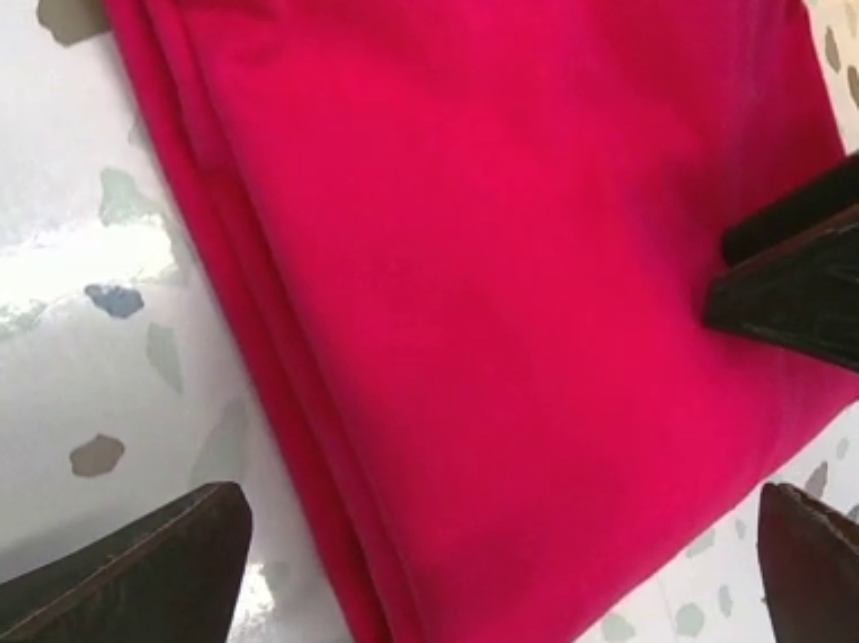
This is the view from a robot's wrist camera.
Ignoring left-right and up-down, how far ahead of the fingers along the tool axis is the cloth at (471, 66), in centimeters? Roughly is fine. The cloth at (471, 66): 11 centimeters.
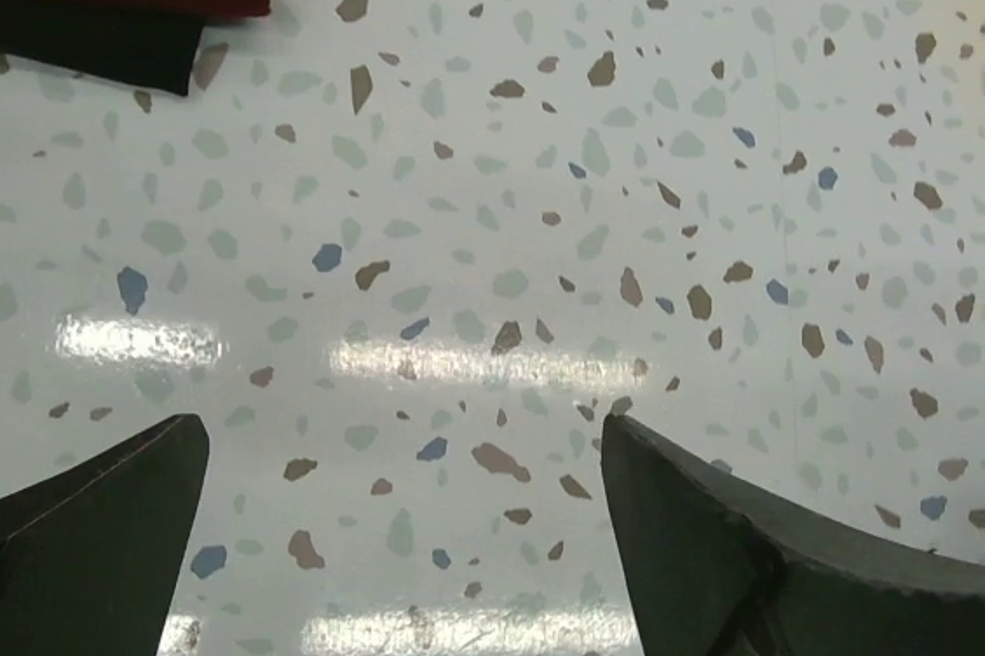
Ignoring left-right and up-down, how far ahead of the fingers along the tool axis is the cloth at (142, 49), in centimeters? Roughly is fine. The cloth at (142, 49): 22 centimeters.
